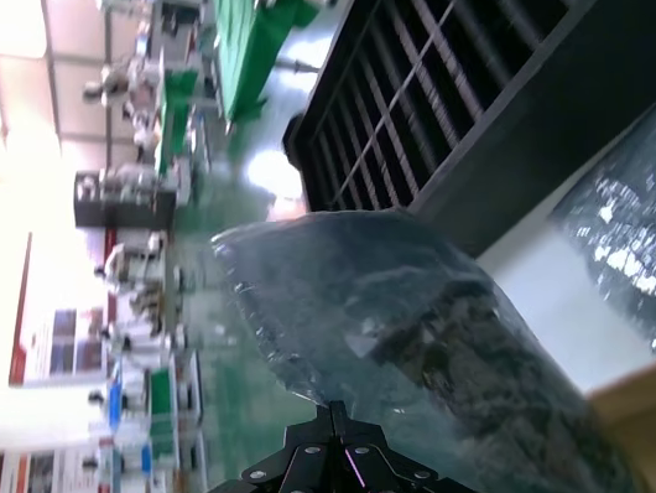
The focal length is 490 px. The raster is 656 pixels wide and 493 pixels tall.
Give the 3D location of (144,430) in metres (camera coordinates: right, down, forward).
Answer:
(-2.403, 2.401, 6.270)

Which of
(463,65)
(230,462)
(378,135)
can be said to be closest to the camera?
(463,65)

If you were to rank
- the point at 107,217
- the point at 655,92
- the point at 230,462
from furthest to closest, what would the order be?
the point at 107,217, the point at 230,462, the point at 655,92

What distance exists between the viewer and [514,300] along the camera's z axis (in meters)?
0.57

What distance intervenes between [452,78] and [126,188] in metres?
6.98

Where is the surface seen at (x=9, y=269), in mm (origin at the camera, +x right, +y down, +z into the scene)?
(-5306, 382, 7851)

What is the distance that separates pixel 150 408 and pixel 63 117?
505.9 centimetres

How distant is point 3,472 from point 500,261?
7992 mm

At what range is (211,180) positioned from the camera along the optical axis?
6197mm

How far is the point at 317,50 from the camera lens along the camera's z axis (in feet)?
9.60

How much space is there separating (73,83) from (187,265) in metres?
3.38

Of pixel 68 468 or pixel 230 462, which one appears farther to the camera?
pixel 68 468

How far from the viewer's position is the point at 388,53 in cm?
58.8

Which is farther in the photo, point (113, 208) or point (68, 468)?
point (113, 208)

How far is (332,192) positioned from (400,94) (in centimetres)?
21.2

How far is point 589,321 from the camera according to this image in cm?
48.0

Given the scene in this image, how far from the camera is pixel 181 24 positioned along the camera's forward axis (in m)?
5.74

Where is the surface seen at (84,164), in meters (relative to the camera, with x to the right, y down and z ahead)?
(-4.472, -1.512, 8.720)

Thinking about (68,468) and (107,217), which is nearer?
(68,468)

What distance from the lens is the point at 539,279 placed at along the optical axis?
0.54 metres

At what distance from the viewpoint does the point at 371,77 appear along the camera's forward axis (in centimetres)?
61.6

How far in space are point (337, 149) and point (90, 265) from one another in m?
8.70

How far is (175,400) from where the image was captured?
6437mm
